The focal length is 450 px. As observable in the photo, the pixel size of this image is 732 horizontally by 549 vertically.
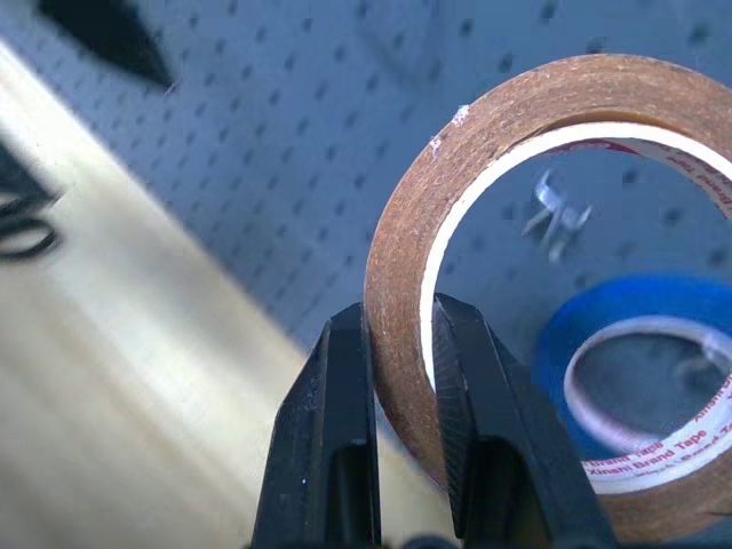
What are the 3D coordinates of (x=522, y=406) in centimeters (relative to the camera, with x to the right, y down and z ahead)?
(2.4, 1.9, 6.6)

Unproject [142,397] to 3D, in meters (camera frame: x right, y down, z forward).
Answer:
(-0.141, 0.080, 0.289)

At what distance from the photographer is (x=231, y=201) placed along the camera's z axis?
1.025 feet

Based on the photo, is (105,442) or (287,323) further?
(287,323)

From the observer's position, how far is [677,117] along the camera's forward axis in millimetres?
92

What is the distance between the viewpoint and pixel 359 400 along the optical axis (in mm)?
67

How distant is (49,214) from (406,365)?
339 millimetres

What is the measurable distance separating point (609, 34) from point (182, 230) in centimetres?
30.4

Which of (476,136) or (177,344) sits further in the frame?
(177,344)

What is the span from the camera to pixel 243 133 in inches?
11.00

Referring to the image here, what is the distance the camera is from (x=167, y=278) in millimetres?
344

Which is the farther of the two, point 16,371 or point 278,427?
point 16,371

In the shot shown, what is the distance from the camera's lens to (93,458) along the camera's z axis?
0.259 metres

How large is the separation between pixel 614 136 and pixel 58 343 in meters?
0.317

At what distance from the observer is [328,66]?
9.05 inches

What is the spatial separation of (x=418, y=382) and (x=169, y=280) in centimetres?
29.5

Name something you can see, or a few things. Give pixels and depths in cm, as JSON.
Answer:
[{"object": "bare metal hook", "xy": [556, 213], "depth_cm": 19.4}]

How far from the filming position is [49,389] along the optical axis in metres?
0.267
